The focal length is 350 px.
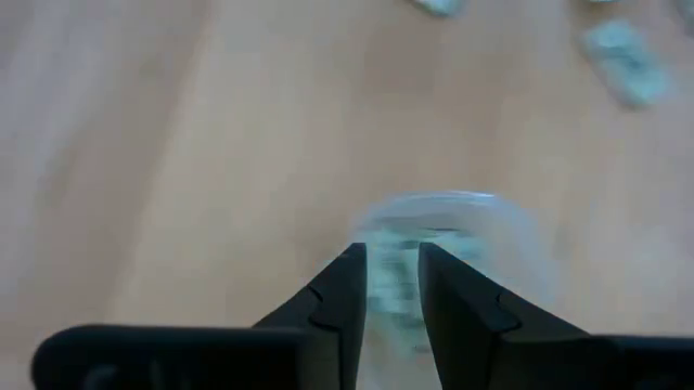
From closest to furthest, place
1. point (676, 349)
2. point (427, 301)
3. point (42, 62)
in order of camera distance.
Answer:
point (676, 349)
point (427, 301)
point (42, 62)

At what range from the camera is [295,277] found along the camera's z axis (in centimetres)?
18.4

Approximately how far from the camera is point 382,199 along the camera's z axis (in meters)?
0.198

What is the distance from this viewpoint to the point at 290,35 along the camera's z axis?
21.2cm

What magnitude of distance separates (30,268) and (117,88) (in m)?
0.102

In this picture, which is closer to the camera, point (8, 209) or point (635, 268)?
point (8, 209)

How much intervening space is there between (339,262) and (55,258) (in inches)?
6.52

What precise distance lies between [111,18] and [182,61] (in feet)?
0.159

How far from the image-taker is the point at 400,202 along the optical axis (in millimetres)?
199

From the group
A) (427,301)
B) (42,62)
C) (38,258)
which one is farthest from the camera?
(42,62)

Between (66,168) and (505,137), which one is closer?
(66,168)

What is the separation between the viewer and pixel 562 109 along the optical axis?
0.225 m

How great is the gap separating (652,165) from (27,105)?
0.370 m

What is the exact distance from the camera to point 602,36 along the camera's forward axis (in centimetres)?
23.9

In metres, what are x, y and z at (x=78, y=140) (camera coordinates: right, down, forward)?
(-0.144, -0.031, 0.185)

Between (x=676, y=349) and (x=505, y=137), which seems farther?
(x=505, y=137)

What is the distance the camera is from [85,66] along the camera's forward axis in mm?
193

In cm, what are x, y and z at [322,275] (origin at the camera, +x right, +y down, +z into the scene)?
(-0.6, 1.8, 8.1)

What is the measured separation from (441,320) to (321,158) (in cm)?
13.2

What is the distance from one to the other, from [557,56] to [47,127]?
1.012 ft

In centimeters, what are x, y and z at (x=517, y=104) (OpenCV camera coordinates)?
(10.6, -6.0, 22.2)

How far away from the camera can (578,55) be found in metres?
0.234

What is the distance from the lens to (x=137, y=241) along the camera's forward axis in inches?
7.01
